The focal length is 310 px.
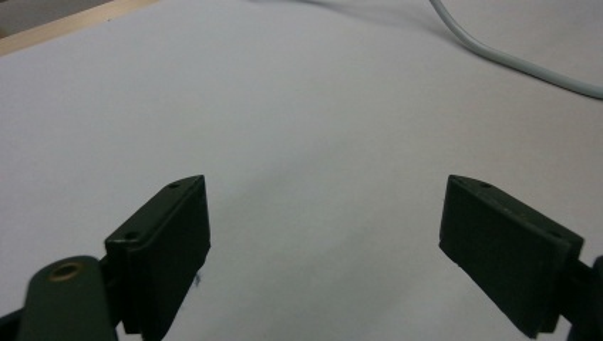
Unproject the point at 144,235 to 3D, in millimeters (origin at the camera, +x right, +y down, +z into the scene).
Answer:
(-34, 14, 67)

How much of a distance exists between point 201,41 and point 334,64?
0.14 meters

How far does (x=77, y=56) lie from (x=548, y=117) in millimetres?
411

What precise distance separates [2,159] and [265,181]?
20.0cm

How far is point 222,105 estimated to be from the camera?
247 millimetres

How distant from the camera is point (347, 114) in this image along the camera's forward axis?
0.23 metres

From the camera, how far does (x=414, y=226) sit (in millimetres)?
178

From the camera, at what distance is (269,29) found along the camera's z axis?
0.31 meters

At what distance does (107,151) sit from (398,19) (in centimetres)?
28.7

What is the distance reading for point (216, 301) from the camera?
160 mm

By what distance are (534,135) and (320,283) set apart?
177mm

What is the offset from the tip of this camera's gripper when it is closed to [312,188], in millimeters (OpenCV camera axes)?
(-3, 4, 83)

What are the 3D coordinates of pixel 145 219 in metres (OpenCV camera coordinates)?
(-0.037, 0.012, 0.073)

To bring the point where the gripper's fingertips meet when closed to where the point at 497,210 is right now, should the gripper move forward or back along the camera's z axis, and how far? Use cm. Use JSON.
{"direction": "back", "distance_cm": 3.7}

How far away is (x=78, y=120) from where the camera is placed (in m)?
0.25

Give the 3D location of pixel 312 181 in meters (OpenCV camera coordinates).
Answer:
(0.007, 0.007, 0.200)

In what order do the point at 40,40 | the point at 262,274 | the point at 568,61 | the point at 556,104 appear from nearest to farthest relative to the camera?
the point at 262,274 → the point at 556,104 → the point at 568,61 → the point at 40,40

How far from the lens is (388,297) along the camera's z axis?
0.514ft

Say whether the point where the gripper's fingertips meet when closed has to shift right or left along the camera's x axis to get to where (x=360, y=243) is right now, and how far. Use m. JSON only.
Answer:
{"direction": "right", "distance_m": 0.024}

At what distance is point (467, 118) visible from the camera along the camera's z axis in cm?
22.3

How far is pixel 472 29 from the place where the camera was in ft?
0.94

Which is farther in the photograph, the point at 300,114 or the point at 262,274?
the point at 300,114

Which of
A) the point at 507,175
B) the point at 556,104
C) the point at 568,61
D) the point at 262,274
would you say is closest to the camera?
the point at 262,274

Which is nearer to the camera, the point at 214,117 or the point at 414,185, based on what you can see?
the point at 414,185

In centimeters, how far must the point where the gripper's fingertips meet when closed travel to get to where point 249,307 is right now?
8.5

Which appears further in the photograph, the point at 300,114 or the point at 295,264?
the point at 300,114

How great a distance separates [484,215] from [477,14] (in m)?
0.30
